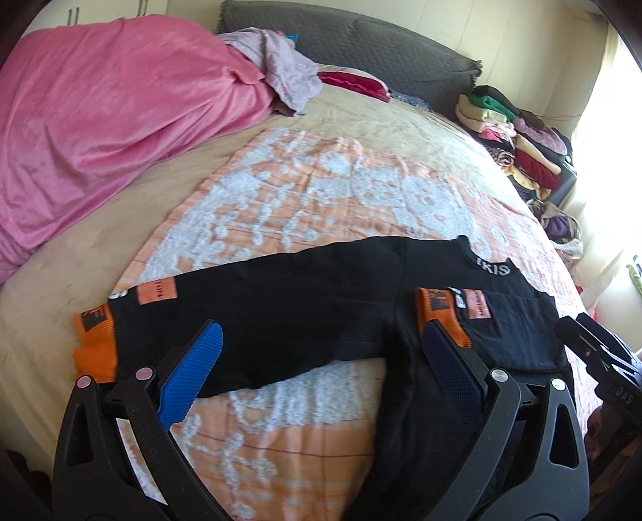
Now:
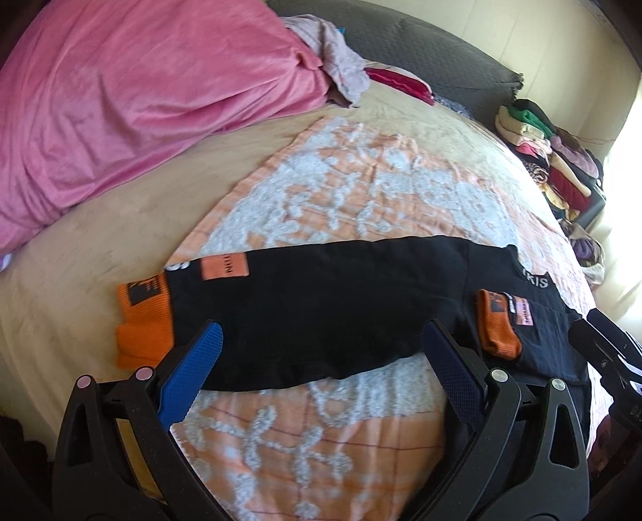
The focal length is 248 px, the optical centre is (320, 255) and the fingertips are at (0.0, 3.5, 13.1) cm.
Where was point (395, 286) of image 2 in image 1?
[315, 295]
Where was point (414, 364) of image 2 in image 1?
[338, 372]
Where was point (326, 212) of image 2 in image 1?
[251, 229]
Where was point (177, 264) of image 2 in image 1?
[117, 293]
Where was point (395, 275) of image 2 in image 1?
[315, 284]
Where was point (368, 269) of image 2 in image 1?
[287, 280]
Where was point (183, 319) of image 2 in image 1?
[124, 341]
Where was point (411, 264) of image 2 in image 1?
[334, 270]
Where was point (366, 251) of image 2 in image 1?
[285, 263]
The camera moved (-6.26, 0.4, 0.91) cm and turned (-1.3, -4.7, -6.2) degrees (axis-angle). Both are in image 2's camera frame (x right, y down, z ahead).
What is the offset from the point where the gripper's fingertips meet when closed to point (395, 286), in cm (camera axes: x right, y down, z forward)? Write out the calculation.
In image 1: (315, 295)
Lens distortion: small
Without the rotation = (315, 295) rotated by (1.3, 4.7, 6.2) degrees = (331, 290)
Disparity in x = 331 − 395 = -64 px
Pixels from centre = 331 − 320 = 11 px
Depth = (focal length × move right − pixels from centre × move ahead) / disparity = (248 × (-6.26) − 11 × 0.91) / (-64) = (-1552.48 − 10.01) / (-64) = -1562.49 / (-64) = 24.4 cm
Right of the camera ≈ 7.7 cm
Down from the camera ≈ 3.1 cm
Offset = (right, down, depth) − fingertips = (7.7, 3.1, 24.4) − (0.0, 3.5, 13.1) = (7.7, -0.4, 11.3) cm
Between the fingers? no
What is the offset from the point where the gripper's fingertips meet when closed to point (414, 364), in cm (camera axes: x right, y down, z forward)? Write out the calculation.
In image 1: (338, 372)
Lens distortion: too large to triangulate
Depth ≈ 19.5 cm
Right of the camera ≈ 8.4 cm
Down from the camera ≈ 9.8 cm
Offset = (right, down, depth) − fingertips = (8.4, 9.8, 19.5) − (0.0, 3.5, 13.1) = (8.4, 6.3, 6.4) cm
Between the fingers? no
